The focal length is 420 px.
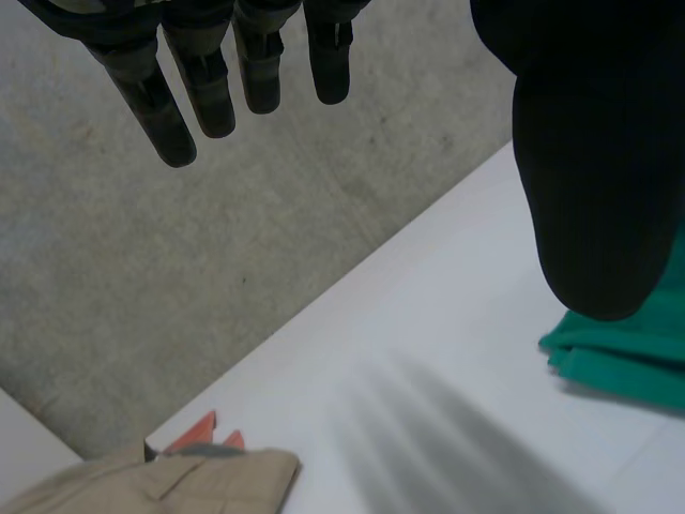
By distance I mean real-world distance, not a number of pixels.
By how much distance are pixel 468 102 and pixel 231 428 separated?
0.643 meters

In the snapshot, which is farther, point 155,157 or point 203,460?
point 155,157

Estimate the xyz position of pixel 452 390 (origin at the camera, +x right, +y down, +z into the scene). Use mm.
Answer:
(79, 95, 306)

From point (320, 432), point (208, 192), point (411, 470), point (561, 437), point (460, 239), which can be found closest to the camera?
point (561, 437)

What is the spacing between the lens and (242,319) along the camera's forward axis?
682 millimetres

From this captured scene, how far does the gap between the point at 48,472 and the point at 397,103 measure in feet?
2.475

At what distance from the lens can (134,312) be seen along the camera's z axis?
2.090ft

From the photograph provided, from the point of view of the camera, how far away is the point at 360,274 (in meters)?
0.664

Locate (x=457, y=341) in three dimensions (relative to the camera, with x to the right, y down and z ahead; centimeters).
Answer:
(9.5, 6.7, 35.1)

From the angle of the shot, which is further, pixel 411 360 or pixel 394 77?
pixel 394 77

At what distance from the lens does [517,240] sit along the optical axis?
0.428 metres

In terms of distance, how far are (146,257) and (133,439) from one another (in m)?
0.292

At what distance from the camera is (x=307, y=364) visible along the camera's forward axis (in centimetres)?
49.8

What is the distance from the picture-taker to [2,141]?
566 mm

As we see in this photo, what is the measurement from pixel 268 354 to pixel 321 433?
0.913 feet

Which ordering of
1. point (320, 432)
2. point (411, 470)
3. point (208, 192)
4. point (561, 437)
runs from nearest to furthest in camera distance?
point (561, 437)
point (411, 470)
point (320, 432)
point (208, 192)

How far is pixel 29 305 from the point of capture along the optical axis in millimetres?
598

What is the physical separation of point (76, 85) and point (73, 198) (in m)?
0.157

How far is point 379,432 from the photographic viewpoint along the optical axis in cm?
31.8

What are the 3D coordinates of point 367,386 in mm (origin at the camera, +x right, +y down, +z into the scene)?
(22, 114, 380)

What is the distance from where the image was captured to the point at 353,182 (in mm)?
703

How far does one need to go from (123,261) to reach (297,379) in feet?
1.106

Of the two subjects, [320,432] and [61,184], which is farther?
[61,184]
